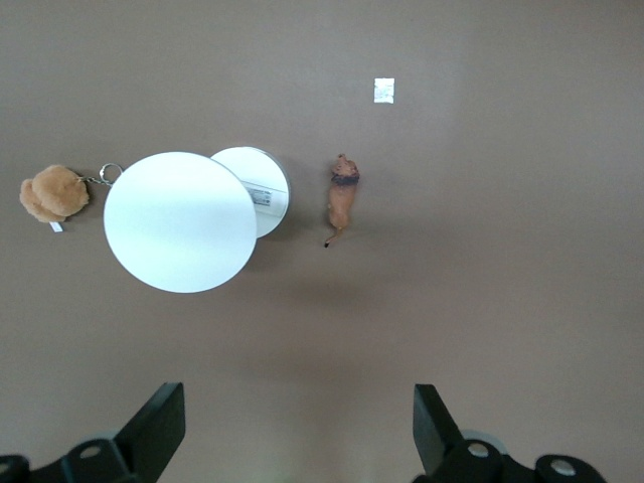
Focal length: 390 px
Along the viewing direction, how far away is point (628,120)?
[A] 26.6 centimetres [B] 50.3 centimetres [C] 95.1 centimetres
[B]

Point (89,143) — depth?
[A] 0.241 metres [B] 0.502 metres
[B]

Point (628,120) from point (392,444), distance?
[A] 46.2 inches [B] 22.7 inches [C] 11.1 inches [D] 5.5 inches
[B]

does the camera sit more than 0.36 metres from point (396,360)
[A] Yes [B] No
[A]

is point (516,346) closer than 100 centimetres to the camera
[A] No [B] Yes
[B]

